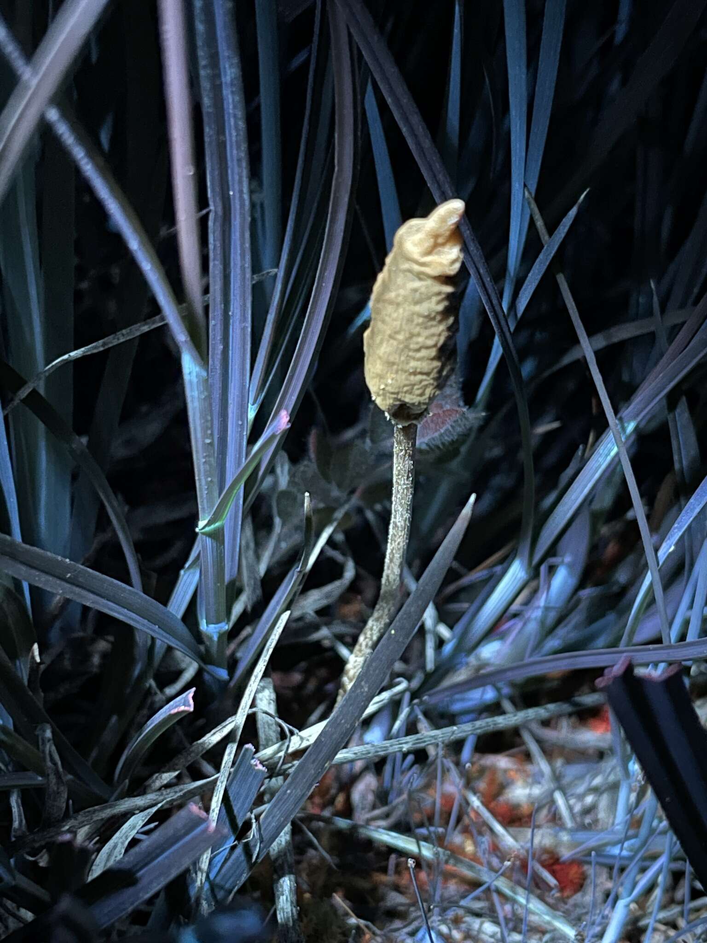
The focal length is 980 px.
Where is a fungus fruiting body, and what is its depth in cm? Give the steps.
Pixel: (407, 377)
Edge pixels: (343, 694), (441, 204)
Apparent span = √((441 − 343)² + (694 − 204)²) = 500 px
Actual span ≈ 9.0 cm
Distance from the camera = focal length × actual span ÷ apparent span = 980 × 9.0 ÷ 500 = 17.6 cm
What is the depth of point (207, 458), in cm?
21.5
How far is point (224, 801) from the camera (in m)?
0.23
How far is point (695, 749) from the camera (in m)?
0.20
